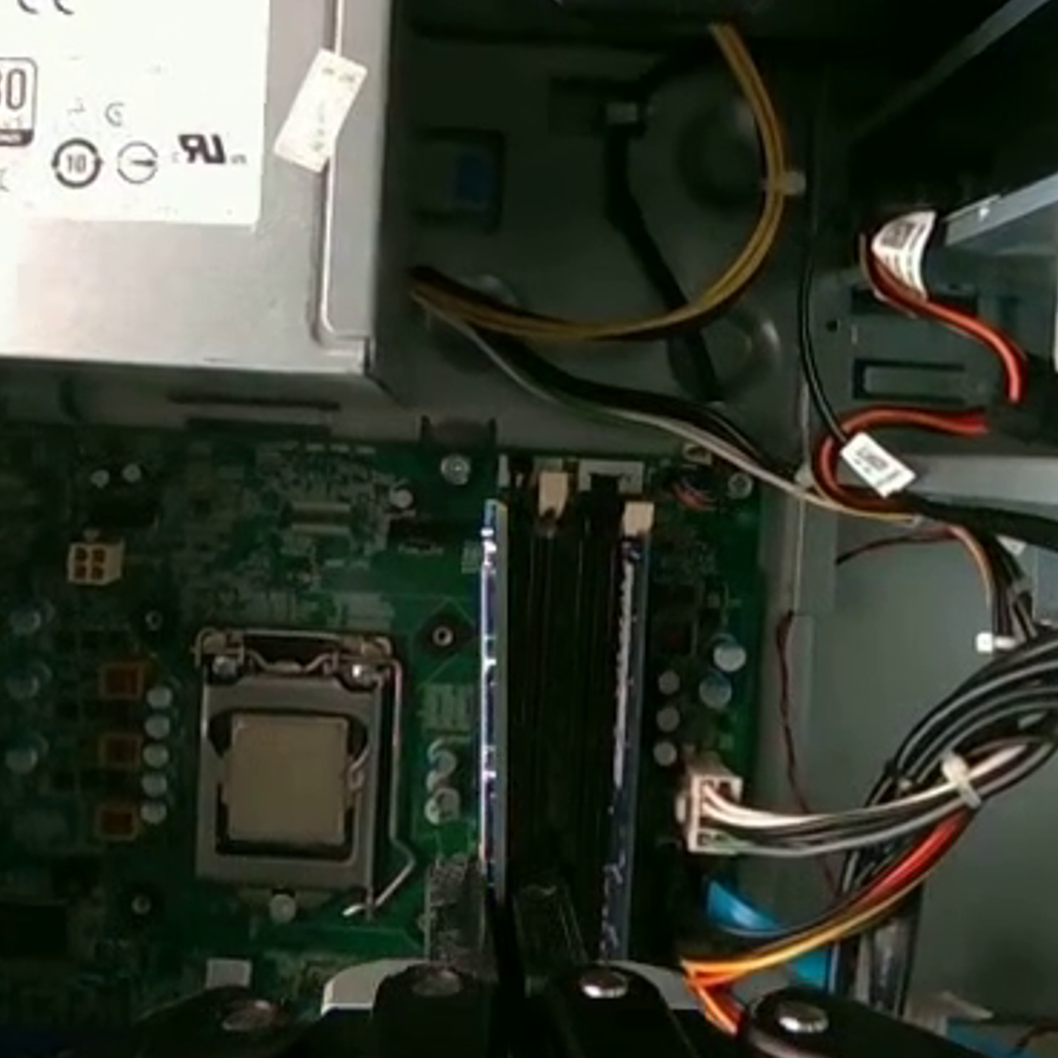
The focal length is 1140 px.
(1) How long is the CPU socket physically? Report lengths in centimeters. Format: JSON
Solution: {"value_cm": 6.6}
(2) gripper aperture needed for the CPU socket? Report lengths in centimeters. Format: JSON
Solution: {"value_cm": 4.6}
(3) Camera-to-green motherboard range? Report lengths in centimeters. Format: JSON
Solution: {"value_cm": 29.4}
